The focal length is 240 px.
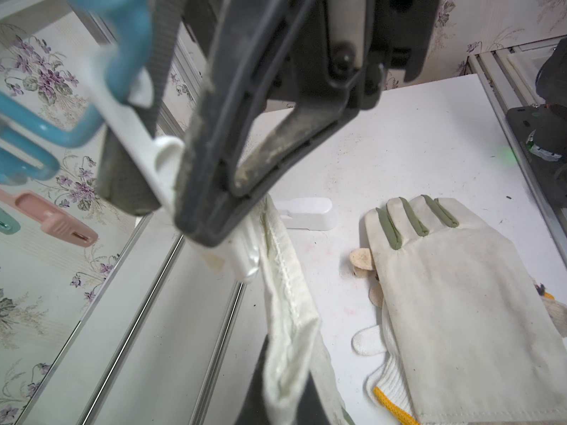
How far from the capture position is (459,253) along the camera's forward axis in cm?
26.9

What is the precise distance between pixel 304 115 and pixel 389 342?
10.77 inches

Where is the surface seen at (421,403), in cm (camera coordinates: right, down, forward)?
(13.0, 16.7, 22.5)

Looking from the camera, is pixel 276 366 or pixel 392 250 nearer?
pixel 276 366

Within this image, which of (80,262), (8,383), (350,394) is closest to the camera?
(350,394)

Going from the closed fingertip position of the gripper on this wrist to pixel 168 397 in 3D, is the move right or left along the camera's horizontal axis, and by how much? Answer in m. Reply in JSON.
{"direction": "left", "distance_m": 0.153}

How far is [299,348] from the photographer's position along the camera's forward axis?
0.077 m

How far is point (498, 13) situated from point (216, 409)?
2.752ft

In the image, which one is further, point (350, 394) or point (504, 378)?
point (350, 394)

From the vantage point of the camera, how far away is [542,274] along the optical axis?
27.4 centimetres

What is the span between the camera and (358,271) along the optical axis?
1.079ft

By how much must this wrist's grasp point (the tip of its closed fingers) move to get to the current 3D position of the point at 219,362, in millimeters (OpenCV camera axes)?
(-86, 141, 230)

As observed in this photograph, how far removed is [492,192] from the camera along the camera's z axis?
0.347 meters

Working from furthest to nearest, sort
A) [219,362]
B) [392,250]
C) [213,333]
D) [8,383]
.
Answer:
[8,383], [213,333], [219,362], [392,250]

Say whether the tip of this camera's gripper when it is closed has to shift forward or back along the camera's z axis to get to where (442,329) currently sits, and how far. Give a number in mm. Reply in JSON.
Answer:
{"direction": "forward", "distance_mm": 149}

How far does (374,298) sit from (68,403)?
1.544ft

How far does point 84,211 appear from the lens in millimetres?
499

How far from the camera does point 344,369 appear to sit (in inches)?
10.95

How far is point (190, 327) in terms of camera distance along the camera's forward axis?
37.0 cm

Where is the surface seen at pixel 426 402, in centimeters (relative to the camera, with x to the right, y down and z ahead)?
(13.3, 16.5, 22.4)

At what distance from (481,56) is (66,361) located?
1.005 meters

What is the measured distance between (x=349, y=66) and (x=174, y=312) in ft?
1.398

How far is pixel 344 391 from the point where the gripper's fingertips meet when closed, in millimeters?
229

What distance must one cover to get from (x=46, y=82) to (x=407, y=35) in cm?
63.0

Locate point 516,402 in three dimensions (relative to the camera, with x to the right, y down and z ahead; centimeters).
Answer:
(19.3, 14.8, 20.0)

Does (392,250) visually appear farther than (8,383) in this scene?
No

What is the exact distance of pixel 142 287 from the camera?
17.72 inches
